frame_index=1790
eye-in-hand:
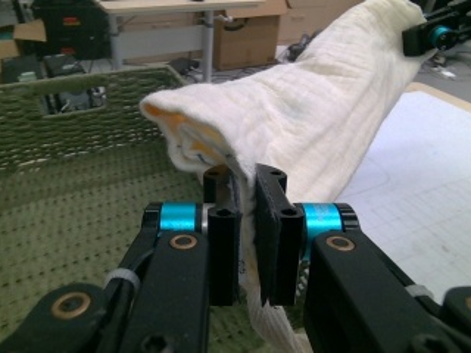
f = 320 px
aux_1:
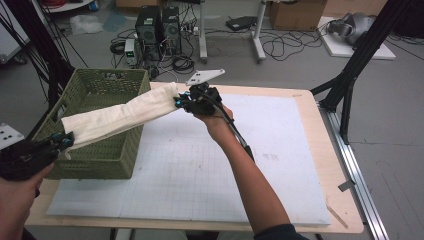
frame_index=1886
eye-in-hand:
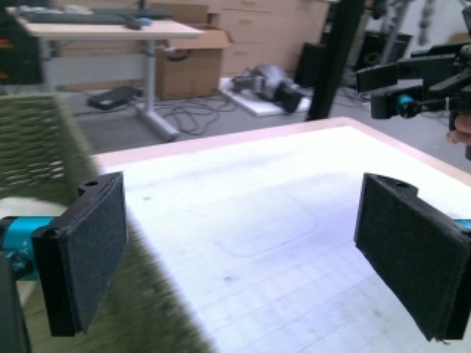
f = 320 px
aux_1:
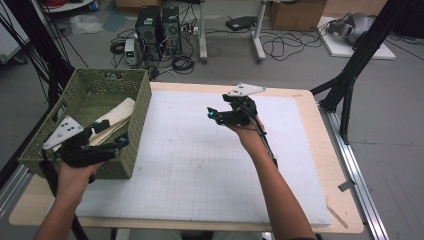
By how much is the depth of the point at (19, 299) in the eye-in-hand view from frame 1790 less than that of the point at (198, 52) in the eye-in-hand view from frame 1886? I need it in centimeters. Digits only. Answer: 214.4
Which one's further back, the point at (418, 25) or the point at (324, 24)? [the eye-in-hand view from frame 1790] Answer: point at (324, 24)
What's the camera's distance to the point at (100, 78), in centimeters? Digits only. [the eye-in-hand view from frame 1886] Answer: 181.0
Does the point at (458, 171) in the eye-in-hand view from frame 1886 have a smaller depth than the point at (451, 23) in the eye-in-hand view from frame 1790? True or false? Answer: False.
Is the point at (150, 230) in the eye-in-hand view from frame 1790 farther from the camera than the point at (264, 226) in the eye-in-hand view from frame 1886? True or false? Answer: False.
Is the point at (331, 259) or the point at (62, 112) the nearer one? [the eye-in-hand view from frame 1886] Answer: point at (62, 112)
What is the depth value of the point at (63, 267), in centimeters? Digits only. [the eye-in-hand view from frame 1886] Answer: 6.3
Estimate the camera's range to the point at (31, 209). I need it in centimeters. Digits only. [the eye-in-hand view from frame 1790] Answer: 35.5
